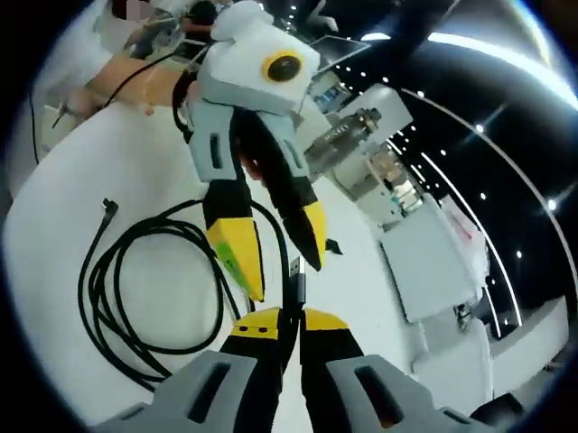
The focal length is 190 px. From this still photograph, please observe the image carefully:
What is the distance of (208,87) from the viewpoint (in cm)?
9.1

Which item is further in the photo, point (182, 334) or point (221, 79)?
point (182, 334)

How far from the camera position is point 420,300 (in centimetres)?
48.8

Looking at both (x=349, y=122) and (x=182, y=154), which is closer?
(x=182, y=154)

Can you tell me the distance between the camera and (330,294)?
0.961 ft

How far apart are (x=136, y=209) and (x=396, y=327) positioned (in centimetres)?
60.8

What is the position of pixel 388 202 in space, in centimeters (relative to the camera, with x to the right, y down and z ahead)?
(139.0, -22.8, 267.2)

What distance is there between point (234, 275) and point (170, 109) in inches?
12.54

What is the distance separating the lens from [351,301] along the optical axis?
32.7 cm

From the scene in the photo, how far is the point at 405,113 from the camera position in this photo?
3.895m

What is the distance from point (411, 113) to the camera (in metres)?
3.939

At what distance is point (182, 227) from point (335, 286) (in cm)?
25.9

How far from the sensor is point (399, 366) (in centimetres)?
32.3

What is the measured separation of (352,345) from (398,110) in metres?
5.433

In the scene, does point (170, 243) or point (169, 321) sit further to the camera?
point (170, 243)

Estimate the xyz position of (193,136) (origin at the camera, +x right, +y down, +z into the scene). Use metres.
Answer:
(-0.063, -0.049, 0.096)

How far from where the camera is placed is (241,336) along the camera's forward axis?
0.068 metres

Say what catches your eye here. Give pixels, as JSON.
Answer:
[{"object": "plug", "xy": [295, 275]}, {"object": "counter", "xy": [54, 226]}, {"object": "coil", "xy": [135, 289]}]
